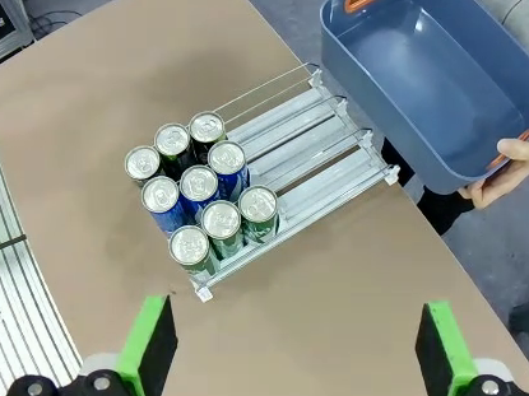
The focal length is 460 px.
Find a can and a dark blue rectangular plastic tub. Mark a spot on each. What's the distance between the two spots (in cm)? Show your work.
Can: pixel (219, 218), depth: about 58.5 cm
Dark blue rectangular plastic tub: pixel (444, 80), depth: about 60.4 cm
Gap across the image: about 35.9 cm
Depth gap = 60.4 - 58.5 = 1.9 cm
Straight-line distance = sqrt(gap across the image^2 + depth gap^2) = sqrt(35.9^2 + 1.9^2) = 36.0 cm
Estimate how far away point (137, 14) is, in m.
0.89
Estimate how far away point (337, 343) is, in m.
0.66
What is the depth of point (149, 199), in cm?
59.0
